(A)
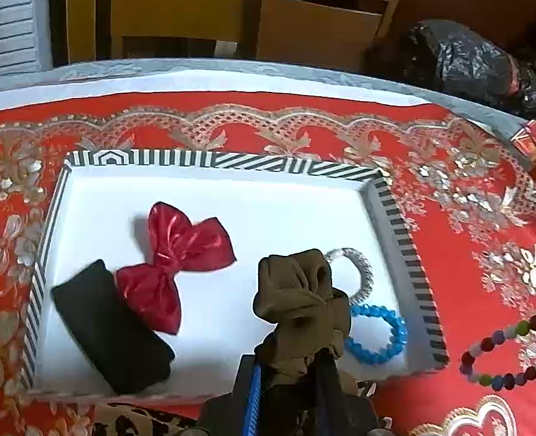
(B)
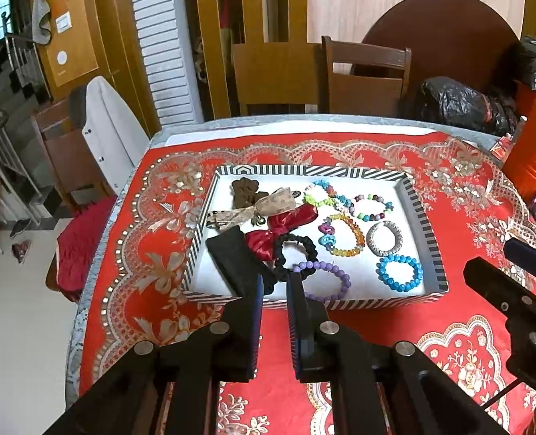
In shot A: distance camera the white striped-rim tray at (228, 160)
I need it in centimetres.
Somewhere near 37.4cm.
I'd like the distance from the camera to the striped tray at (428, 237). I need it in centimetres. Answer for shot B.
30.2cm or so.
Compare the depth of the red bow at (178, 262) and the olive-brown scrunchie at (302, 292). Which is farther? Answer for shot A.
I think the red bow.
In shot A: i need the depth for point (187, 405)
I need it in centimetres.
Close to 24.3cm.
